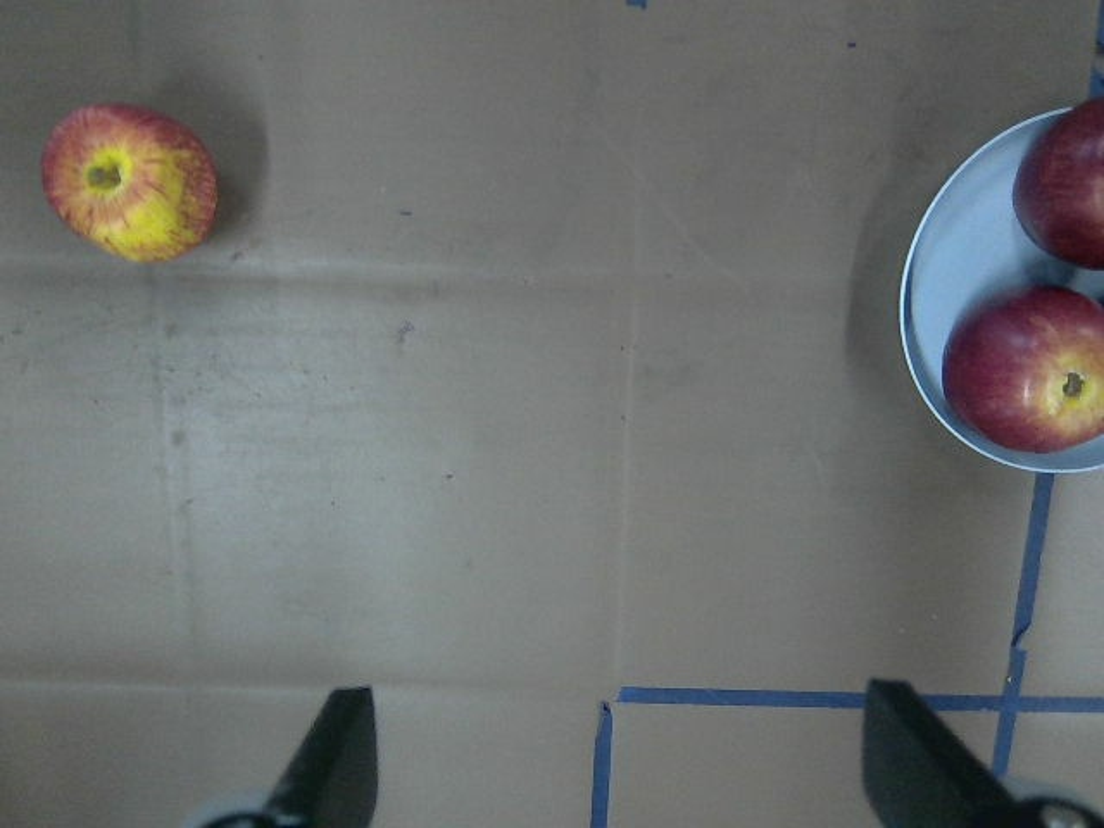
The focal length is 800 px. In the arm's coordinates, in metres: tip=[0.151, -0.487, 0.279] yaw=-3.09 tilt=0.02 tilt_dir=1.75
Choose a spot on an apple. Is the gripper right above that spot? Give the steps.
Apple: at (128, 176)
Going straight down, the gripper lands at: (580, 458)
Gap right in the image ≈ -0.200 m
Gap up in the image ≈ 0.144 m
Image right, in the arm's axes = (cos(yaw), sin(yaw)) = (cos(-3.09), sin(-3.09)) = (-0.999, -0.052)
Image up, in the arm's axes = (-sin(yaw), cos(yaw)) = (0.052, -0.999)
Move = gap right · image right + gap up · image up = -0.200 · (-0.999, -0.052) + 0.144 · (0.052, -0.999) = (0.207, -0.133) m
New position = tip + move = (0.151, -0.487) + (0.207, -0.133) = (0.358, -0.620) m
Distance to move = √(0.207² + (-0.133)²) = 0.246 m
Lined up (within 0.02 m)? 0.246 ≥ 0.02, so no
